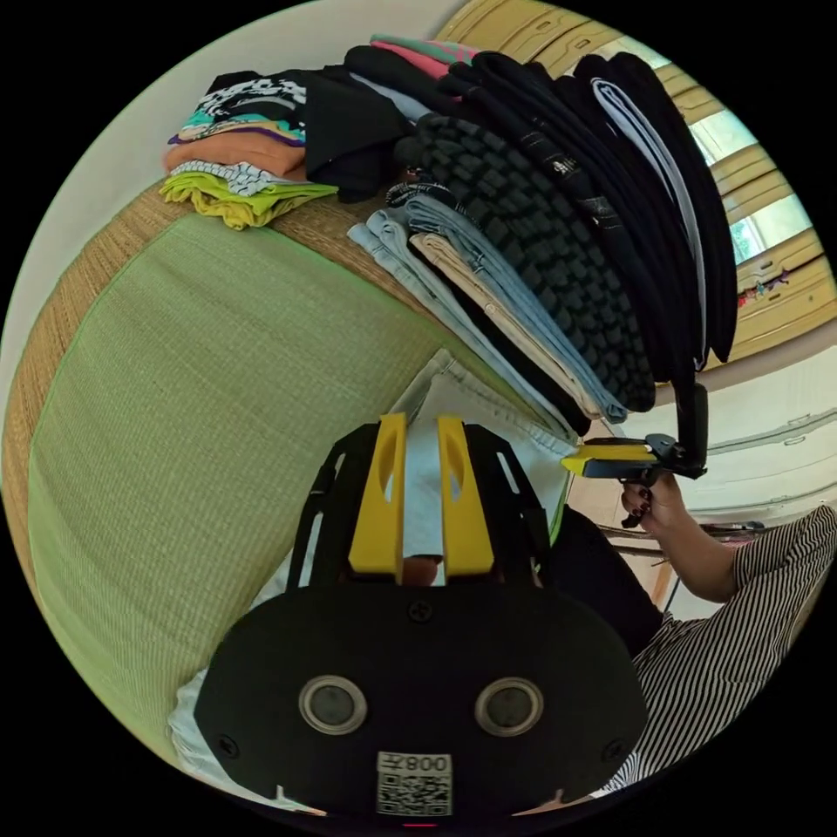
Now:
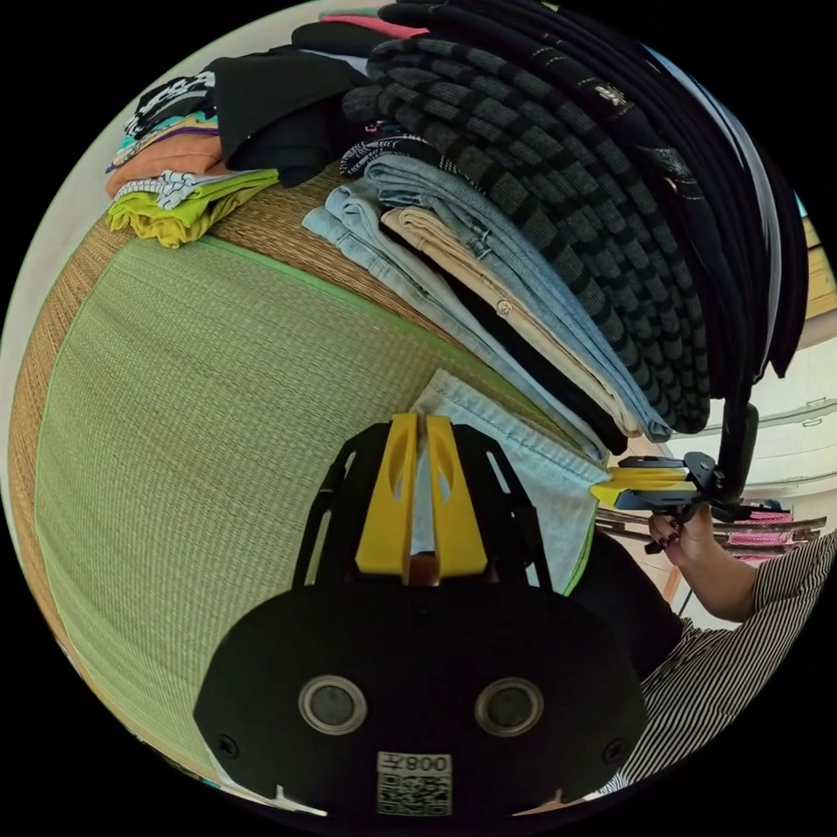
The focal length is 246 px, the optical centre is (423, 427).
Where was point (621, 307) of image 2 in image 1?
[570, 306]
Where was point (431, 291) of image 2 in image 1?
[438, 295]
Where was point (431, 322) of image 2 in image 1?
[436, 317]
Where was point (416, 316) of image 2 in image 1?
[425, 312]
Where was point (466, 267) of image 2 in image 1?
[465, 278]
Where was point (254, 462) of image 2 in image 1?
[292, 397]
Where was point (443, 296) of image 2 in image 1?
[447, 299]
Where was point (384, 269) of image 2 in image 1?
[405, 276]
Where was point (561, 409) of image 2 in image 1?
[533, 391]
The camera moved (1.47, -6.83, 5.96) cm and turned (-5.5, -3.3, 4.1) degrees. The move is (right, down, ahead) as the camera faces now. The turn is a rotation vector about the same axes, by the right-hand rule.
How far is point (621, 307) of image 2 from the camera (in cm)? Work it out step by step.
Match in image 1: (570, 306)
Lens distortion: too large to triangulate
Depth ≈ 12.2 cm
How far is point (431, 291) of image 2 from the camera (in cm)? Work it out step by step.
Match in image 1: (438, 295)
Lens distortion: too large to triangulate
Depth ≈ 19.6 cm
